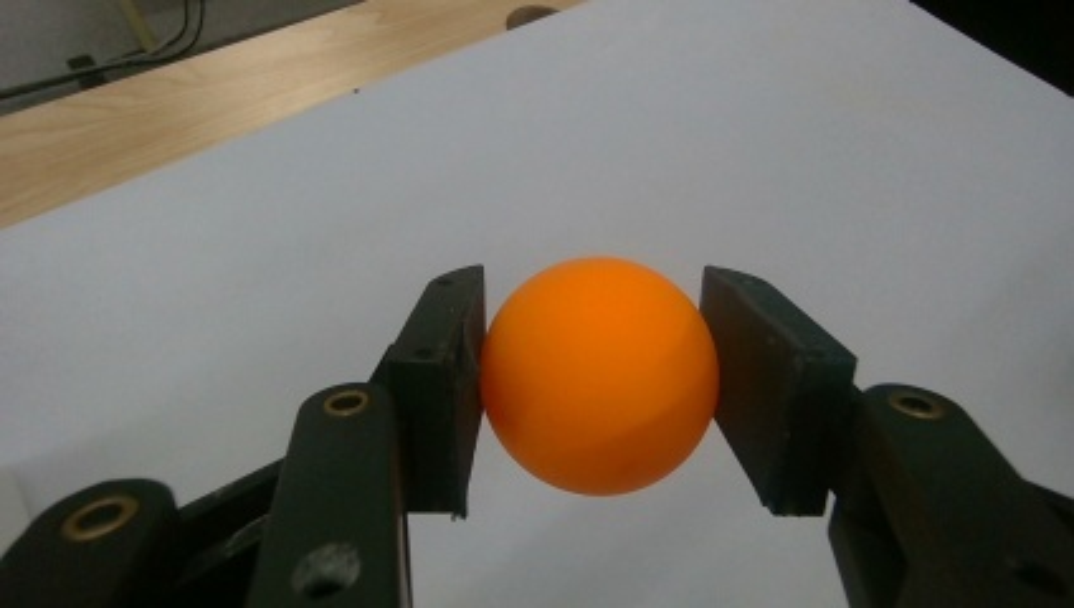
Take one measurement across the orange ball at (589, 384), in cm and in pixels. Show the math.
Actual size ≈ 3.9 cm
Edges: (516, 458), (679, 295)
Size in the image = √((679 − 516)² + (458 − 295)²) = 231 px
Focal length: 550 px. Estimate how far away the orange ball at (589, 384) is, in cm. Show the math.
Depth = focal length × actual size / size in the image = 550 × 3.9 / 231 = 9.3 cm
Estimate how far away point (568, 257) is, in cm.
26.8
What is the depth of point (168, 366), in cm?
22.3
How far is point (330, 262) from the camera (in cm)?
25.4
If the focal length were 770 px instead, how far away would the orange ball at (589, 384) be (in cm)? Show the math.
Depth = focal length × actual size / size in the image = 770 × 3.9 / 231 = 13.0 cm
